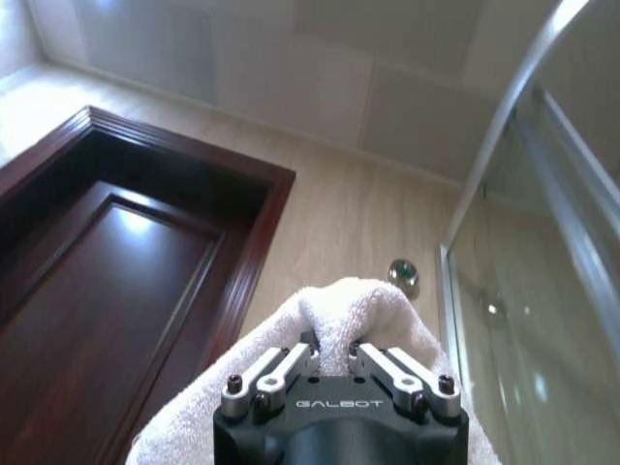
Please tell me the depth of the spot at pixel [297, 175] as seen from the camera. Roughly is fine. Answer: ~1181 mm.
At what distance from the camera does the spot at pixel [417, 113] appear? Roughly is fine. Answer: ~1171 mm.
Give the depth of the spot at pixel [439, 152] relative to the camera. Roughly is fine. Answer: ~1222 mm.
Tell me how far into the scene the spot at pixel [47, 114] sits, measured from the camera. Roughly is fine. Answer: ~1192 mm.
